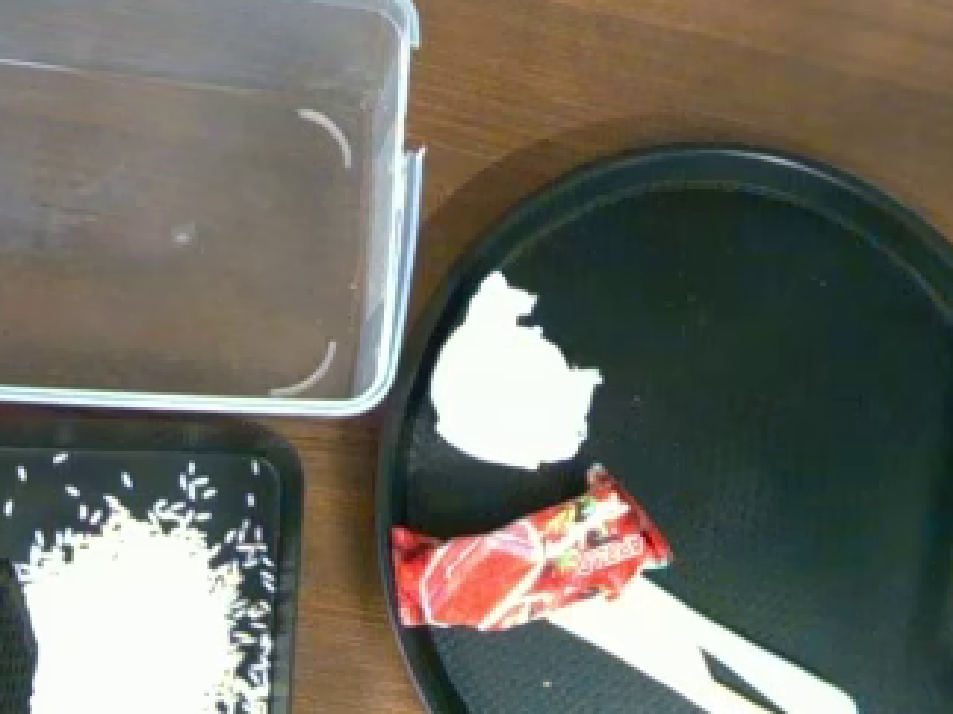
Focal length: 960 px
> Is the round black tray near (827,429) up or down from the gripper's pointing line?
Down
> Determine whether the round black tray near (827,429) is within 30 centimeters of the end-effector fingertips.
No
